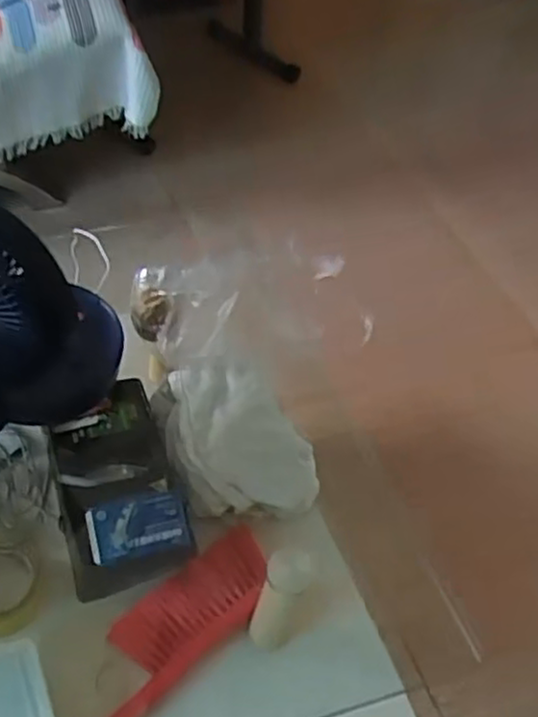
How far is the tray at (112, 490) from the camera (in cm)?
92.6
